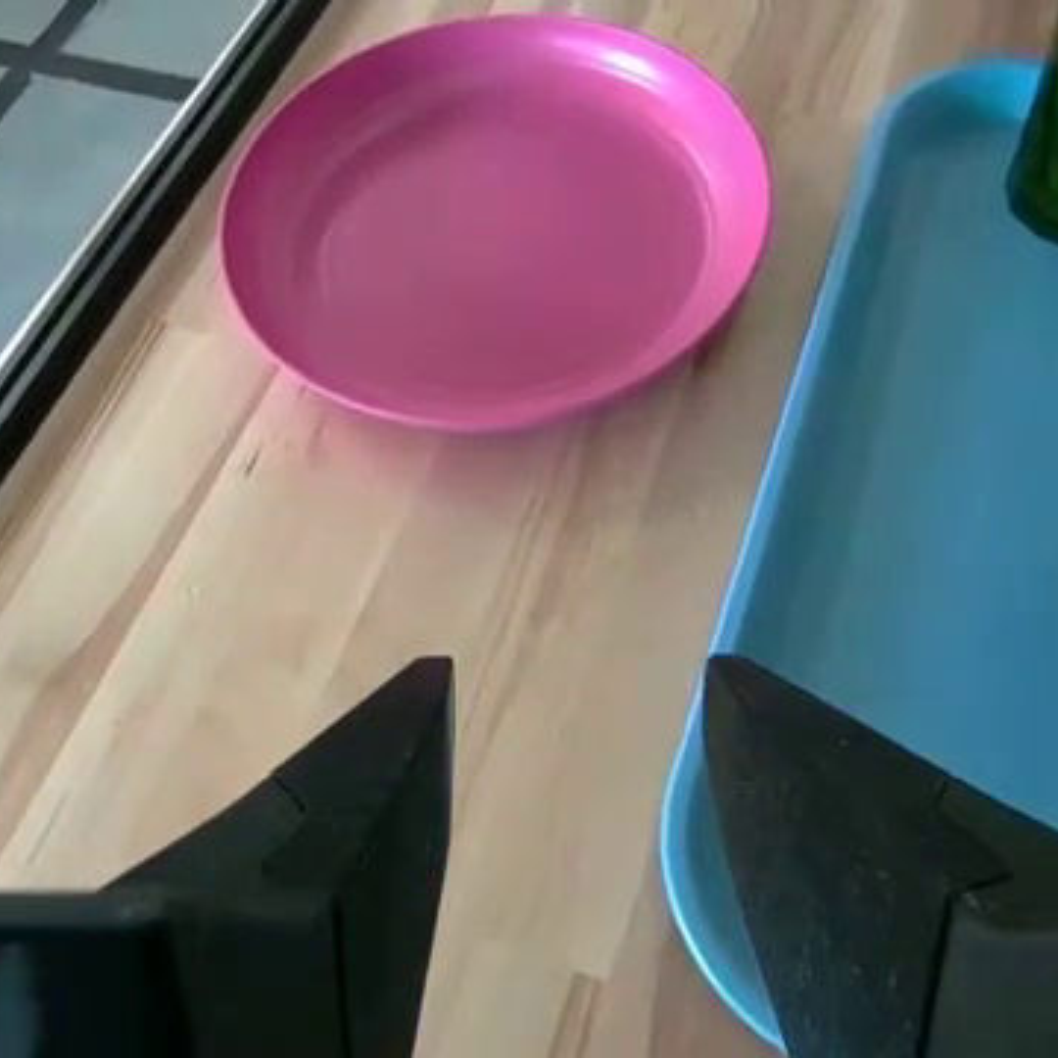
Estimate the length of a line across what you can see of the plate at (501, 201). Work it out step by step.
True size ≈ 24.6 cm
Edges: (241, 313), (750, 129)
Size in pixels = √((750 − 241)² + (313 − 129)²) = 541 px
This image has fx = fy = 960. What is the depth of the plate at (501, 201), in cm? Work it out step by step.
Distance from the camera = focal length × true size ÷ size in pixels = 960 × 24.6 ÷ 541 = 43.7 cm
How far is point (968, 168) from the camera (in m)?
0.45
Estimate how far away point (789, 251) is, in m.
0.44
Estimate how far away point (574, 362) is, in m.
0.42
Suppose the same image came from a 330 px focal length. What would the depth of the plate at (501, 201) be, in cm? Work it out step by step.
Distance from the camera = focal length × true size ÷ size in pixels = 330 × 24.6 ÷ 541 = 15.0 cm
